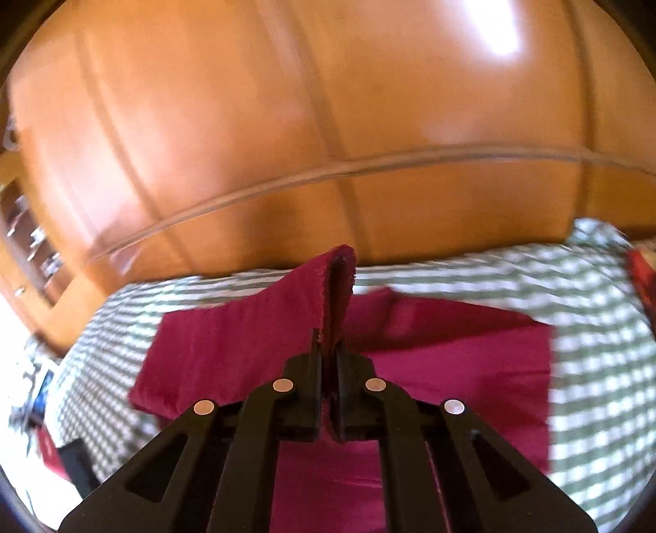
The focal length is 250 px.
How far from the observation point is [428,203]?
32.7 centimetres

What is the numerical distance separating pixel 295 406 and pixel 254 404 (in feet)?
0.042

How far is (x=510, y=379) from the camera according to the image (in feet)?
0.554

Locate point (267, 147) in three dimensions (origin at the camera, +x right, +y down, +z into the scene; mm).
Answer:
(-86, -175, 319)

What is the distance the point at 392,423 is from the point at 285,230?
0.384 m

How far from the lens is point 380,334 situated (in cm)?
26.0

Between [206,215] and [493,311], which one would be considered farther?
[206,215]

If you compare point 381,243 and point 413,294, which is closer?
point 413,294

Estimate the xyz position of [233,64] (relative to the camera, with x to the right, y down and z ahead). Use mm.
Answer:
(-126, -274, 231)

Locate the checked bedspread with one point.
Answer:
(595, 328)

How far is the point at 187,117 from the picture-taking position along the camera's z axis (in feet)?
0.958

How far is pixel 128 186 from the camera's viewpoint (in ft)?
1.326

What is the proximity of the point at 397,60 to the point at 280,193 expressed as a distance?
25.4cm

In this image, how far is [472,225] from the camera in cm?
33.0

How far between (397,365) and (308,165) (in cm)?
27.5

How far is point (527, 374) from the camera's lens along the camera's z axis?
16.3cm

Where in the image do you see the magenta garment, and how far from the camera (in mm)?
(451, 361), 200 mm

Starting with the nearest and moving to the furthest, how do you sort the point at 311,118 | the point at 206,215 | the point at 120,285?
the point at 311,118, the point at 206,215, the point at 120,285

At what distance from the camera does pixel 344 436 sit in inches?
2.50
